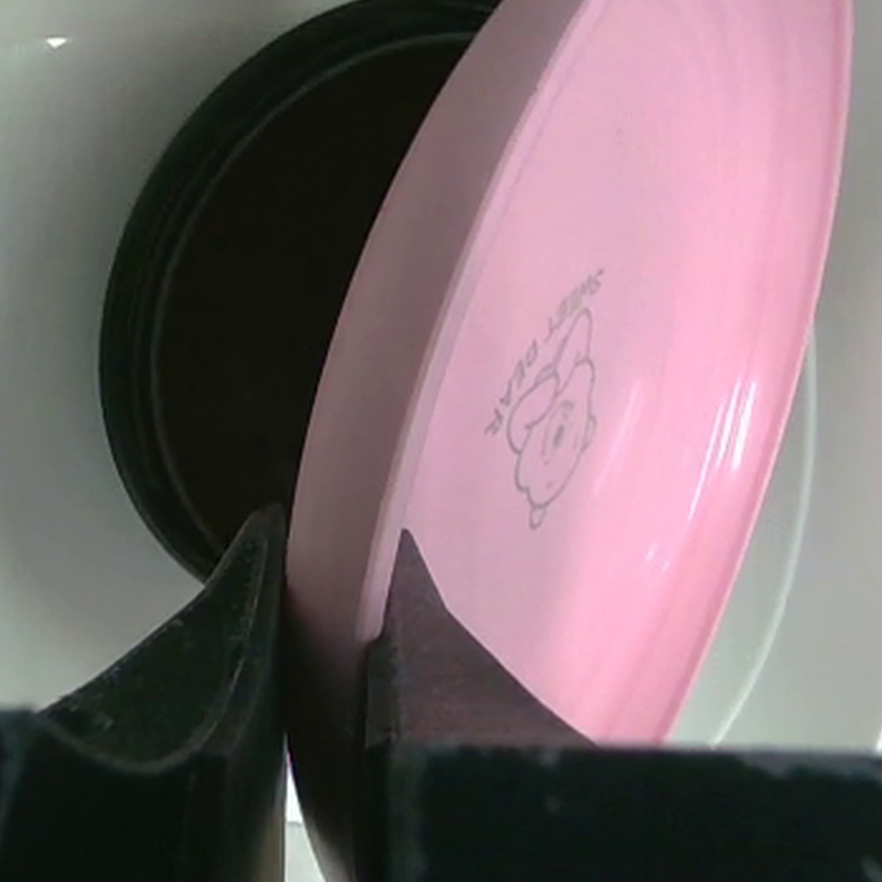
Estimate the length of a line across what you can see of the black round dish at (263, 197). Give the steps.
True size ~ 11.7 cm
Edge pixels: (145, 520), (358, 0)
Size in the image = sqrt((358 - 145)**2 + (520 - 0)**2) = 562 px
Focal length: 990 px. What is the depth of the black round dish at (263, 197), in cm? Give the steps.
Depth = focal length * true size / size in the image = 990 * 11.7 / 562 = 20.6 cm
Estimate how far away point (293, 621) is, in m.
0.108
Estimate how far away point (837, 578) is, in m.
0.283
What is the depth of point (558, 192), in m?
0.161
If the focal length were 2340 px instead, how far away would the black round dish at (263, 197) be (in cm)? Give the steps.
Depth = focal length * true size / size in the image = 2340 * 11.7 / 562 = 48.7 cm
